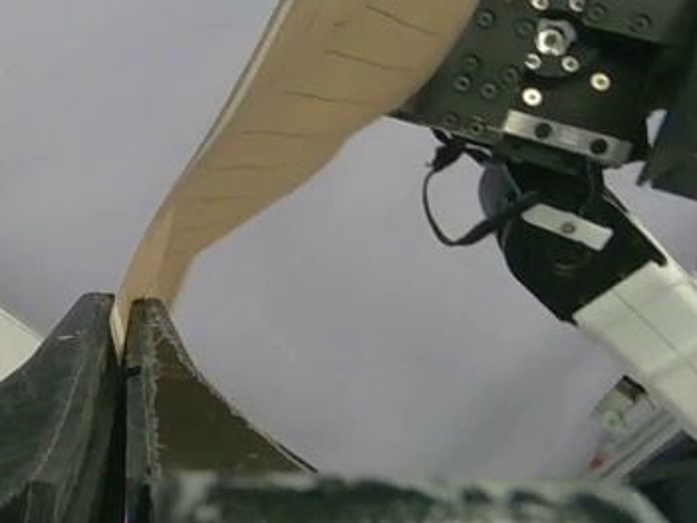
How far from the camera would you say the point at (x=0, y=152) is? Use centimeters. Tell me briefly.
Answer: The estimated depth of the point at (x=0, y=152) from the camera is 79.3 cm.
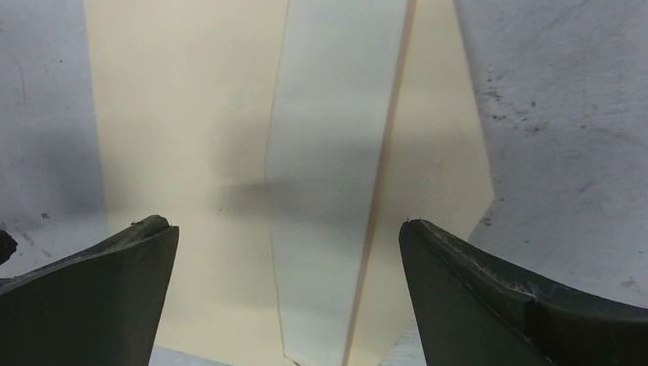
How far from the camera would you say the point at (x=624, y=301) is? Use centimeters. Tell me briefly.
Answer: The estimated depth of the point at (x=624, y=301) from the camera is 16.6 cm.
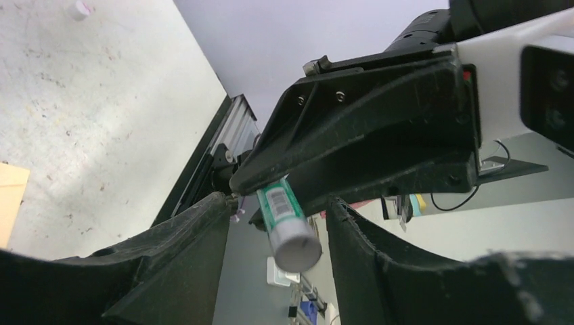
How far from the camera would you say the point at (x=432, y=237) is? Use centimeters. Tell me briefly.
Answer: The estimated depth of the point at (x=432, y=237) from the camera is 247.2 cm.
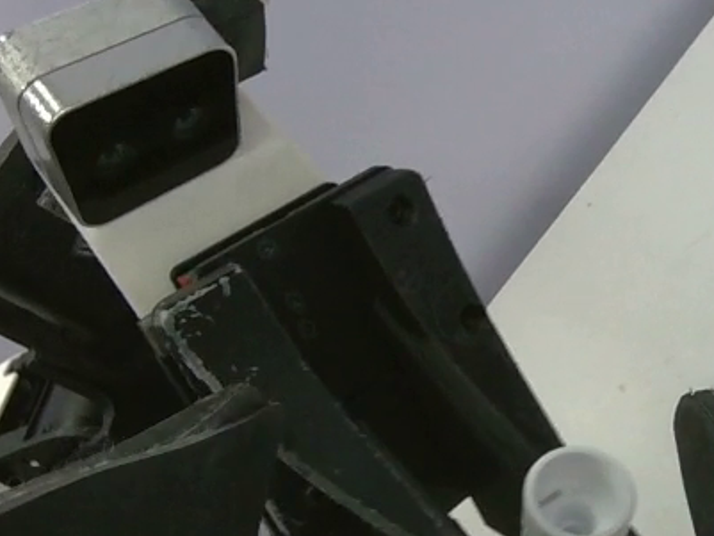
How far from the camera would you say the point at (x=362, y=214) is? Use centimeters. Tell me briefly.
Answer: The estimated depth of the point at (x=362, y=214) from the camera is 18.9 cm.
